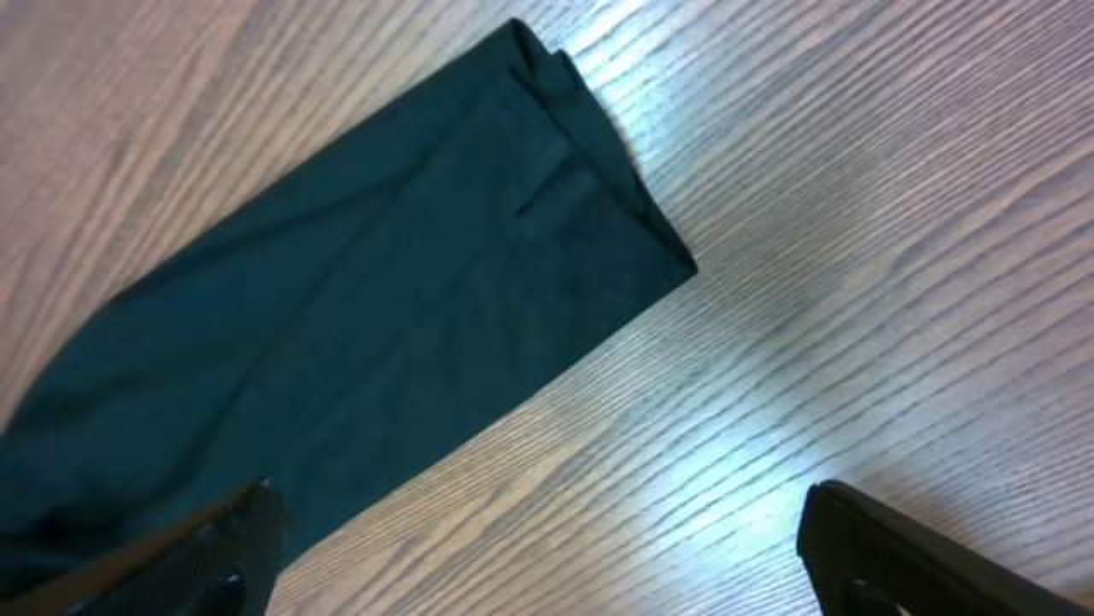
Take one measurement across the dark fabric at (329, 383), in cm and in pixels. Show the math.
Actual size ≈ 17.5 cm
Edges: (219, 224), (400, 484)
Size in pixels = √((400 - 219)² + (484 - 224)²) = 317 px
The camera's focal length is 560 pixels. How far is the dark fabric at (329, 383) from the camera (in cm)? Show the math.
Distance from the camera = focal length · actual size / size in pixels = 560 · 17.5 / 317 = 30.9 cm
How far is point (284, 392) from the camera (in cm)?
31.8
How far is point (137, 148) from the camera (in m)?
0.309
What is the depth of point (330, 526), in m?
0.339
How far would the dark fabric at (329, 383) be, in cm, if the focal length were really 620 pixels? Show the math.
Distance from the camera = focal length · actual size / size in pixels = 620 · 17.5 / 317 = 34.2 cm
